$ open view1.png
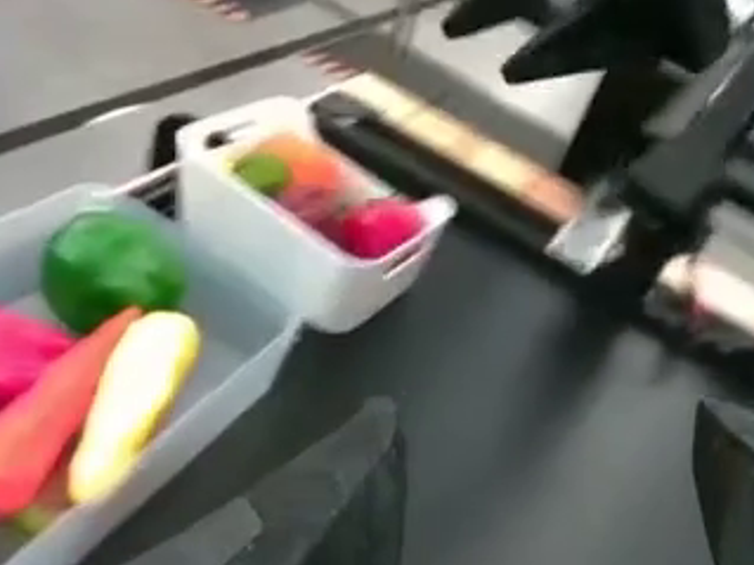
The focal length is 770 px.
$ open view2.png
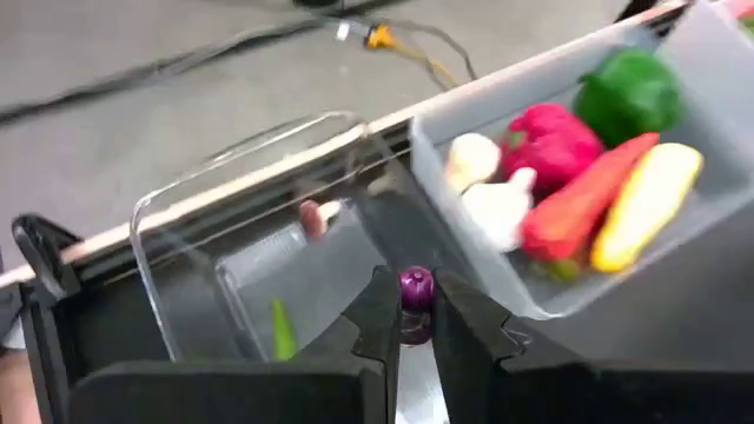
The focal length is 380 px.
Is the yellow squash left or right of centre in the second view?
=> right
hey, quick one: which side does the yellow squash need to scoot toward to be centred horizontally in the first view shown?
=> right
